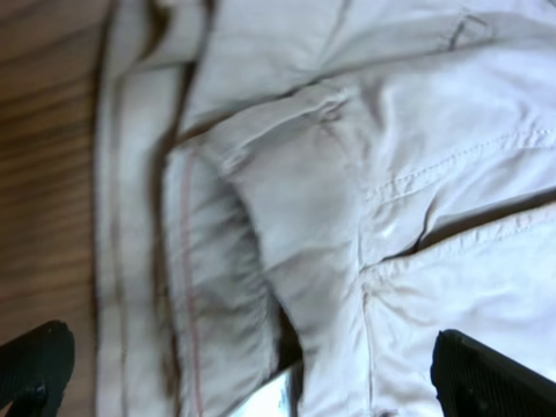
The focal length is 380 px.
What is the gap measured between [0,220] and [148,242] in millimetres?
56

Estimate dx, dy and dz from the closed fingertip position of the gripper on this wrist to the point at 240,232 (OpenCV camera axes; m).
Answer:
(-0.012, -0.022, 0.087)

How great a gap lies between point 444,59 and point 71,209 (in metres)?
0.192

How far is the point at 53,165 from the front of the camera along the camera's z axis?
0.453ft

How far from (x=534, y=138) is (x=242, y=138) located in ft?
0.574

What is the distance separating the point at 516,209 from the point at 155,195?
0.211 metres

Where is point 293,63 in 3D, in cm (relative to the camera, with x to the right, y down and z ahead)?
(0.7, -6.7, 17.3)

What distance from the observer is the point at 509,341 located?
25.1cm

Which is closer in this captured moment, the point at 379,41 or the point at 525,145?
the point at 379,41

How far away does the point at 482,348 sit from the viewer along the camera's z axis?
8.1 centimetres

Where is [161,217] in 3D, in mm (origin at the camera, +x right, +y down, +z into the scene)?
(-51, 4, 162)

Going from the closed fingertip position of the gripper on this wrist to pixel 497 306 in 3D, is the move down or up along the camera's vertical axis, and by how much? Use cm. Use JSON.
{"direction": "down", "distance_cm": 2.8}

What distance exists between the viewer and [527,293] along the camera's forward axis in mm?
249

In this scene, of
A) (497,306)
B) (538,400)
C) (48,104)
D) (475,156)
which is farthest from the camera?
(497,306)

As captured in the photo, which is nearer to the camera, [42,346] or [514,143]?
[42,346]

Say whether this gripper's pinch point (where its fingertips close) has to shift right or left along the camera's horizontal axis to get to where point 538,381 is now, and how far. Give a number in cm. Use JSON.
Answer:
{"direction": "right", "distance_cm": 5.2}

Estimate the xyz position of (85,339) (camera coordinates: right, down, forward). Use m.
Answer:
(-0.086, 0.059, 0.162)

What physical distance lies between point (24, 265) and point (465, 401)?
156 millimetres

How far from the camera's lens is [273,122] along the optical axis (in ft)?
0.567

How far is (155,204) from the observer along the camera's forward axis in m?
0.160

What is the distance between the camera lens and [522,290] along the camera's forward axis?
0.813 ft

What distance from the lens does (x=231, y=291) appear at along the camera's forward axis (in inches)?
7.35

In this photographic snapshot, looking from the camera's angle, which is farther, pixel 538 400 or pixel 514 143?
pixel 514 143

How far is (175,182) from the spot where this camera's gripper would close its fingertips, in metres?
0.089

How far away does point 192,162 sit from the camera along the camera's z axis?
164 mm

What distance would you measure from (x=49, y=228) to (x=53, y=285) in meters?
0.025

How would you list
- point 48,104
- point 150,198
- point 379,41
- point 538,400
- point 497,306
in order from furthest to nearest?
point 497,306, point 379,41, point 150,198, point 48,104, point 538,400
